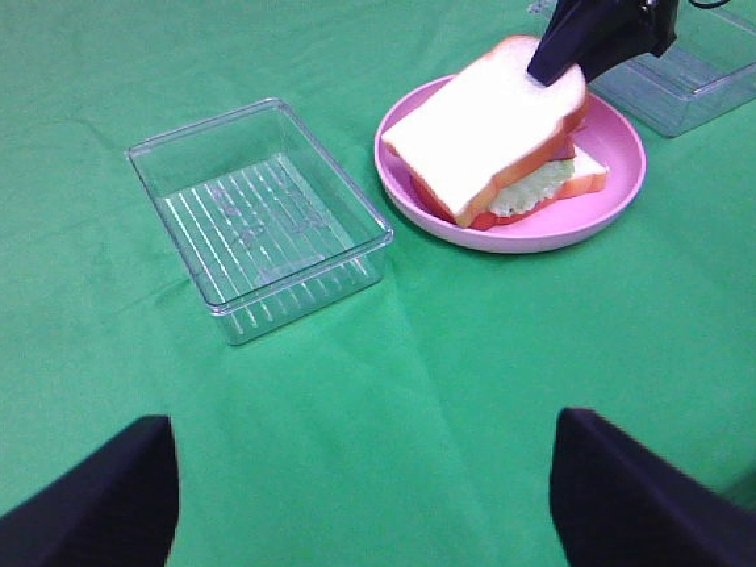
The real-world width of the bread slice at (493, 124) is close to 11 cm.
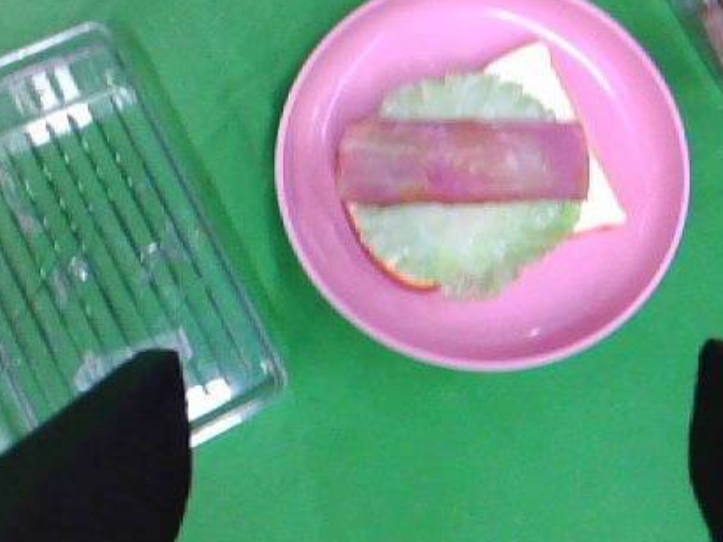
The real-world width of the bacon strip at (396, 162) is close to 4 cm.
